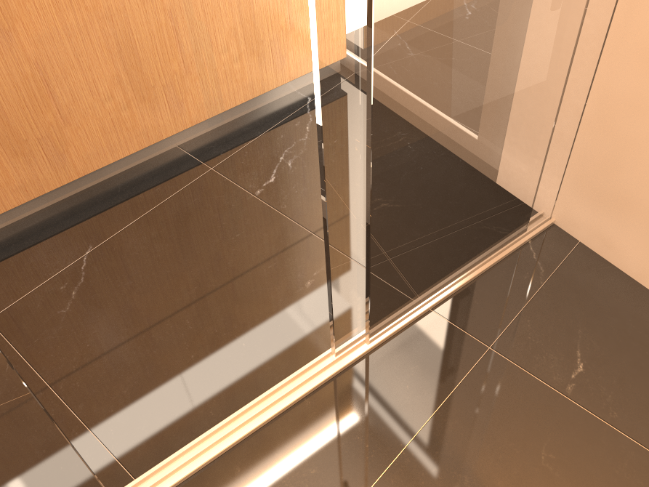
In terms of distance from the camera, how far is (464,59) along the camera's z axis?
146 cm

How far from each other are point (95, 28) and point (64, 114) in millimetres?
330

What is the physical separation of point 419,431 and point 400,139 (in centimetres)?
87

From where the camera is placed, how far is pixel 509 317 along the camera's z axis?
210 cm

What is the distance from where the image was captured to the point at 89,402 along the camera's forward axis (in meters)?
1.96

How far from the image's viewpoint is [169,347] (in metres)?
2.08

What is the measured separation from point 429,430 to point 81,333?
1.16 metres

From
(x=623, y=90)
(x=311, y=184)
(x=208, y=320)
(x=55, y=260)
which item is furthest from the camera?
(x=311, y=184)

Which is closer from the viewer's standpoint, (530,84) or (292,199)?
(530,84)

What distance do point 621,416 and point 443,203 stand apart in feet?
2.63

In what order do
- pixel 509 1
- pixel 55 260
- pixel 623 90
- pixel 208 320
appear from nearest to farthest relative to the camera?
pixel 509 1
pixel 623 90
pixel 208 320
pixel 55 260

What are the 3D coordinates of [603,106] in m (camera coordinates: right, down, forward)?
(0.85, -0.42, 1.95)

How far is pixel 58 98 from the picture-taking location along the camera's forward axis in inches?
88.8

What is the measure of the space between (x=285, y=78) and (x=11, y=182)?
3.94 ft

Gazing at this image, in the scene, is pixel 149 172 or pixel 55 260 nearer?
pixel 55 260

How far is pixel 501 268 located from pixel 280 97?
52.6 inches

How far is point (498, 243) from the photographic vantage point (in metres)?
2.19

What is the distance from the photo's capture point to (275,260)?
91.0 inches

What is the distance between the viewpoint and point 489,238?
2.13m

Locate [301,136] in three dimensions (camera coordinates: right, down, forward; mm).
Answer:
(-100, -463, 2778)

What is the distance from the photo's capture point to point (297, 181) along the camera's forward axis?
2.59 meters

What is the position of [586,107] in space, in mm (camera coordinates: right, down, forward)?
(816, -424, 1999)

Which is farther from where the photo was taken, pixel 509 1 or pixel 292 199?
pixel 292 199
